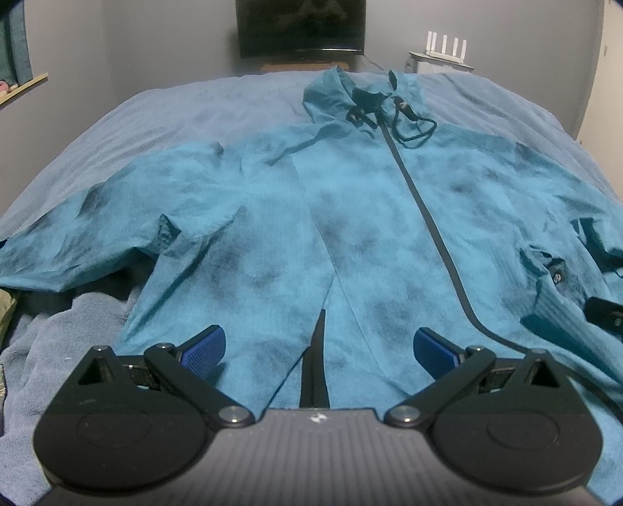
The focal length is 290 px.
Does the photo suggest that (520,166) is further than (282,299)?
Yes

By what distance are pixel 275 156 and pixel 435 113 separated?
468mm

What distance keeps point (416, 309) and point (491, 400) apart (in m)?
0.235

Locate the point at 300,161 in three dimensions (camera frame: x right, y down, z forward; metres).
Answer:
(-0.023, -0.149, 0.424)

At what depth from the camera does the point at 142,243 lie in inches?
9.11

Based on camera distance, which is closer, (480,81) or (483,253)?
(483,253)

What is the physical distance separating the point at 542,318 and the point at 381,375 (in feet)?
0.651

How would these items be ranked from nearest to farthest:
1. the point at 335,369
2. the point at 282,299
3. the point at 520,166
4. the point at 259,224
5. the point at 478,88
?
1. the point at 335,369
2. the point at 282,299
3. the point at 259,224
4. the point at 520,166
5. the point at 478,88

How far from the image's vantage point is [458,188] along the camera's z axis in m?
0.422

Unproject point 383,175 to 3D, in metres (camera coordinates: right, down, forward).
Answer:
(0.108, -0.133, 0.437)

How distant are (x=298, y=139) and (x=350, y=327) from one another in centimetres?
32.4

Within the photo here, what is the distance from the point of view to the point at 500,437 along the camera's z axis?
0.142ft

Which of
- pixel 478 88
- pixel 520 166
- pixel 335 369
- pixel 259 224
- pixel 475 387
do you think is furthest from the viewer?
pixel 478 88

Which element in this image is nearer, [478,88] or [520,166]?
[520,166]

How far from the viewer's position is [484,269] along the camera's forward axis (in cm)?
32.4

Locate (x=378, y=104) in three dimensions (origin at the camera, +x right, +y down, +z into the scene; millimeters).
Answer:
(129, -319, 524)

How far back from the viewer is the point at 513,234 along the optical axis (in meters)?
0.349

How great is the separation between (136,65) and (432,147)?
7.033 ft

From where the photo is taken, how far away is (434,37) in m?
1.319

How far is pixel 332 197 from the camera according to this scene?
39.1 cm

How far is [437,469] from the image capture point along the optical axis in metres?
0.040

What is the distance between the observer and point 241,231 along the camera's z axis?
323 mm

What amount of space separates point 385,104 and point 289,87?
0.348 meters
